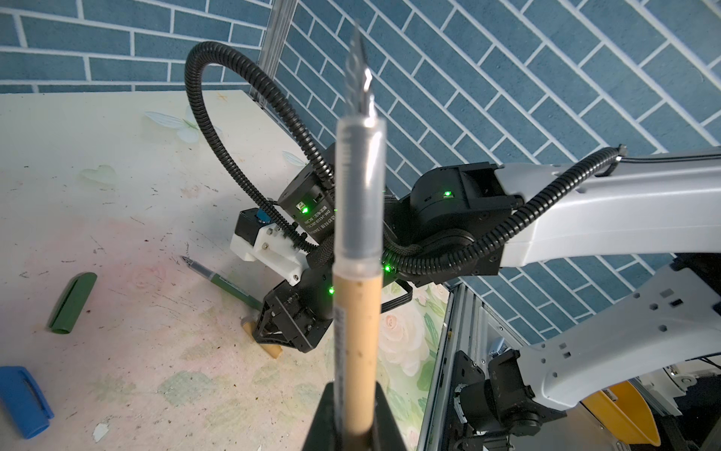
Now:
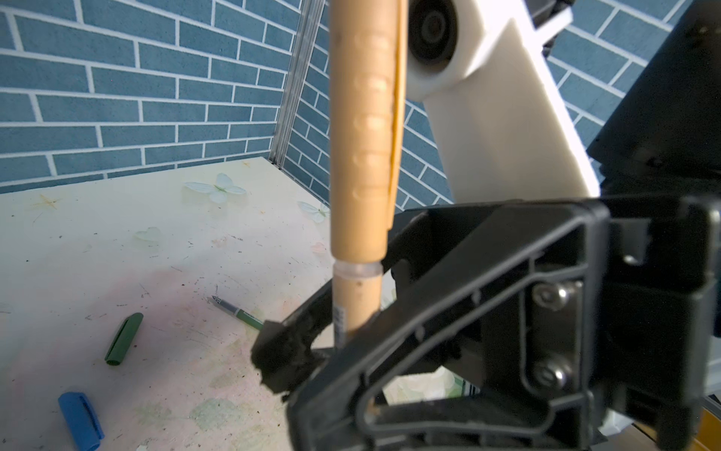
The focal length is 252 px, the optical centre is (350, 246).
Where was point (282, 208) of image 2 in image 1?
[265, 157]
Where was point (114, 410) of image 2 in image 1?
[65, 386]
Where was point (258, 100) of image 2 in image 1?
[239, 15]
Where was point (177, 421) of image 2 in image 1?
[142, 396]
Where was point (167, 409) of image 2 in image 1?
[131, 383]
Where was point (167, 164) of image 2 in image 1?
[121, 83]
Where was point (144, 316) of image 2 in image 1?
[97, 276]
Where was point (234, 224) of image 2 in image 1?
[209, 171]
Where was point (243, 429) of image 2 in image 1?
[217, 403]
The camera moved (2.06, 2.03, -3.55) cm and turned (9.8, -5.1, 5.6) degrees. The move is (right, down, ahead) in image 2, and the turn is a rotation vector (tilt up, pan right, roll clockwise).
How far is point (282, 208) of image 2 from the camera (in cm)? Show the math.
Match in image 1: (265, 157)
Lens distortion: small
With the camera's turn undone = (265, 157) rotated by (-9.8, 5.1, -5.6) degrees = (287, 212)
Parallax in x = 287 - 282 = 5 px, too small to triangulate
Estimated depth ≈ 60.5 cm
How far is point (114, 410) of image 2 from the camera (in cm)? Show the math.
Match in image 1: (65, 386)
Lens distortion: small, but non-square pixels can throw off triangulation
Estimated depth ≈ 25.2 cm
